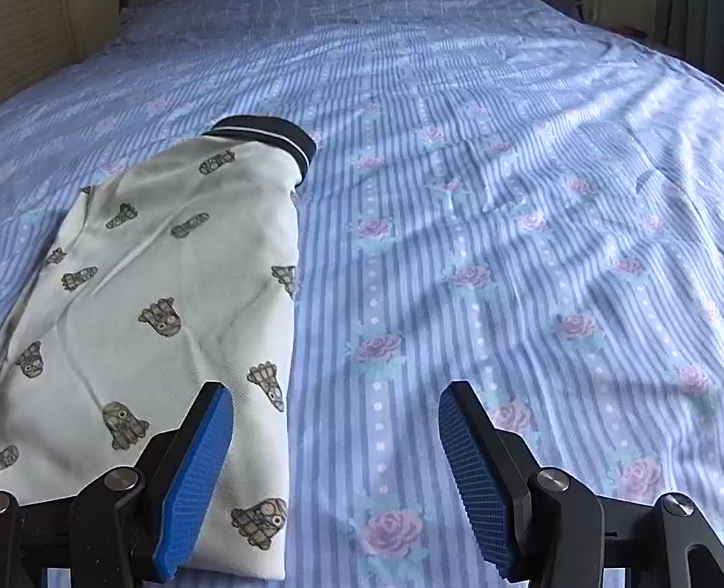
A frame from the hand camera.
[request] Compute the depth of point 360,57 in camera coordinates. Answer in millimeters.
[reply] 566 mm.
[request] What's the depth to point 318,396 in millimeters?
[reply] 190 mm.
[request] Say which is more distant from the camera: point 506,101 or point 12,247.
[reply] Point 506,101.
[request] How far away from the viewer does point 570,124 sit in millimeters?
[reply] 385 mm.
